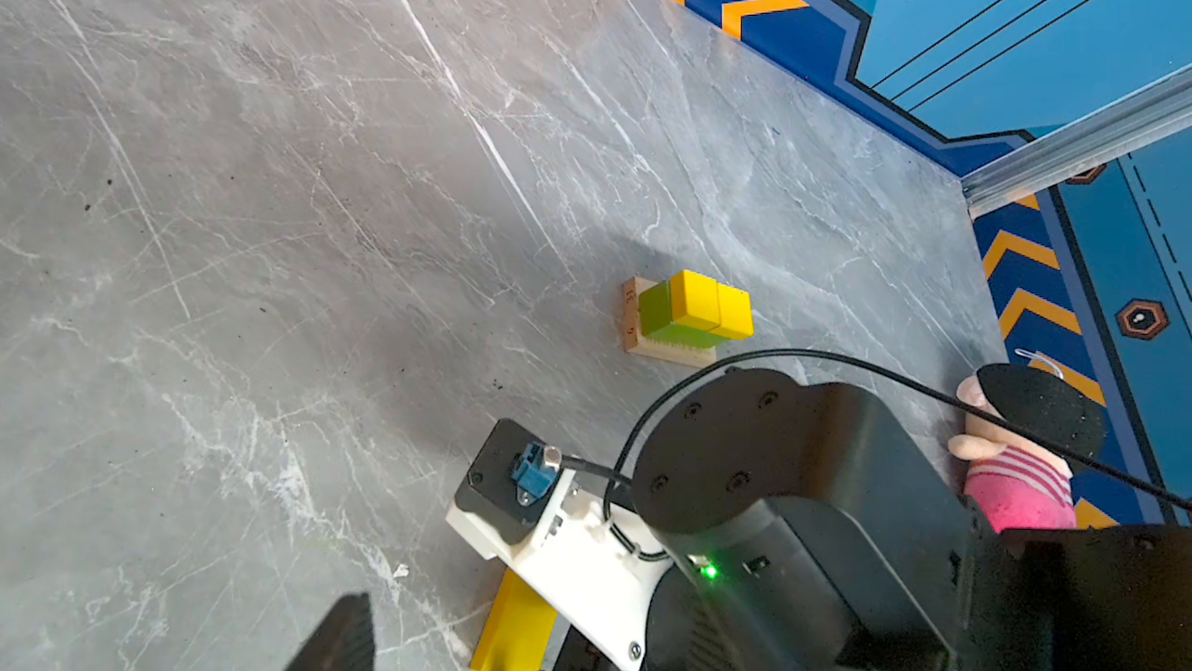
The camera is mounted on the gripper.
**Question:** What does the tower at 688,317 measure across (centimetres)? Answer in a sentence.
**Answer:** The tower at 688,317 is approximately 8.7 cm in width.

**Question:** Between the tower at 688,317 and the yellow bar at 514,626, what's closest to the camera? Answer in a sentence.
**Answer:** In this photo, of the tower at 688,317 and the yellow bar at 514,626, the one closer to the camera is the yellow bar.

